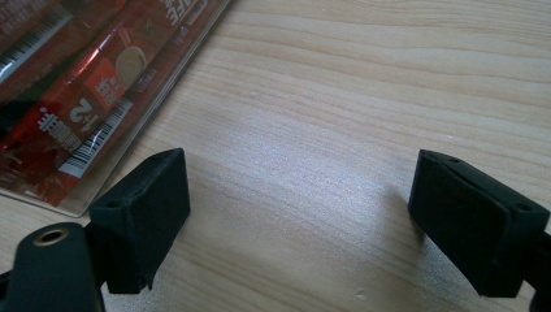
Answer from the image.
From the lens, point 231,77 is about 0.13m away.
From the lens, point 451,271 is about 0.09m away.
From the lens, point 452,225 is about 0.07m away.
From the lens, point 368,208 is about 0.10m away.
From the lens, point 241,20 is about 0.14m away.
